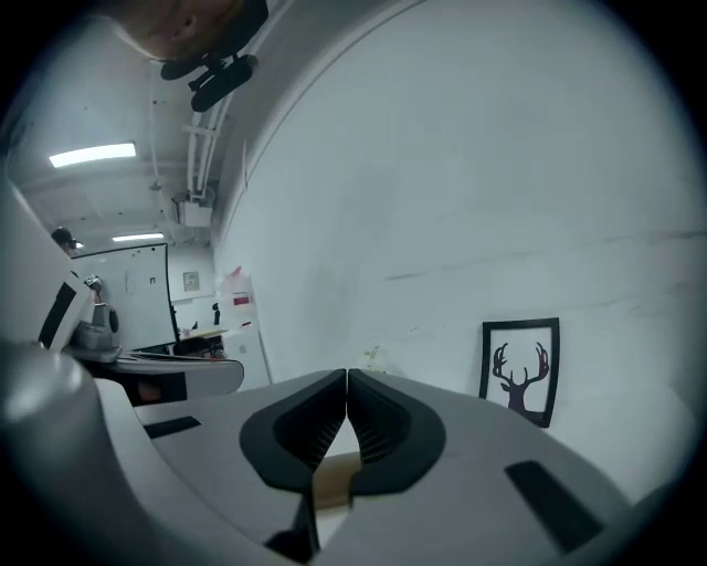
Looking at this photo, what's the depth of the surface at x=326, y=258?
~61.9 cm
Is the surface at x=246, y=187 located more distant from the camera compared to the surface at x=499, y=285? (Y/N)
Y
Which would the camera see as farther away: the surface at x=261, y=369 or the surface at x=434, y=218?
the surface at x=261, y=369
